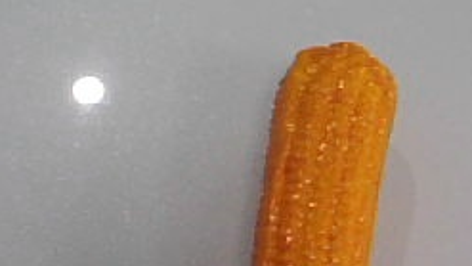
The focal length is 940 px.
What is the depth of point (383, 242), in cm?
36.3
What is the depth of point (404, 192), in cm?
37.2
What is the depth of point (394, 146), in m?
0.381
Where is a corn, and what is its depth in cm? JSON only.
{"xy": [333, 113], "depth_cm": 33.8}
